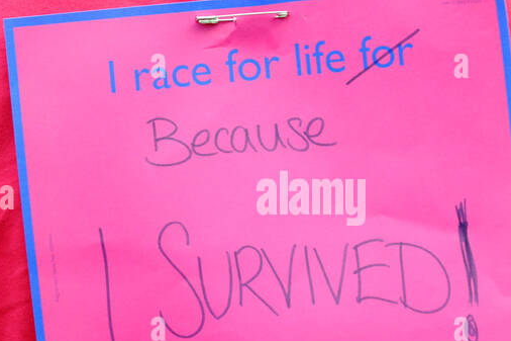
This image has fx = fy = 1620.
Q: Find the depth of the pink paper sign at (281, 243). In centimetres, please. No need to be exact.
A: approx. 66 centimetres
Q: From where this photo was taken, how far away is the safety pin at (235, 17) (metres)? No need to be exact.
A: approx. 0.65 metres
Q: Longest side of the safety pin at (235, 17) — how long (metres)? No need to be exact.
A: approx. 0.04 metres
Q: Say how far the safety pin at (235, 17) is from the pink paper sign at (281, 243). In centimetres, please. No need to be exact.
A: approx. 9 centimetres
